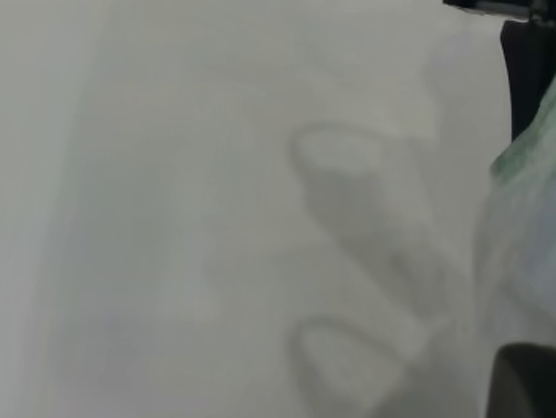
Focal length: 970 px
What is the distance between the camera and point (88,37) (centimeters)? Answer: 54.5 centimeters
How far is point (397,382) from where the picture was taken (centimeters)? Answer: 41.5 centimeters
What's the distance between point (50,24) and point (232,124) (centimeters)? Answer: 13.1 centimeters
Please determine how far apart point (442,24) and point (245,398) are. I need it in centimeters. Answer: 27.3 centimeters
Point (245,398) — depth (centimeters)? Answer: 40.3 centimeters
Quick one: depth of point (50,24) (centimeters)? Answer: 54.9 centimeters
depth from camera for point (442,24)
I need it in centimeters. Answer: 57.2 centimeters
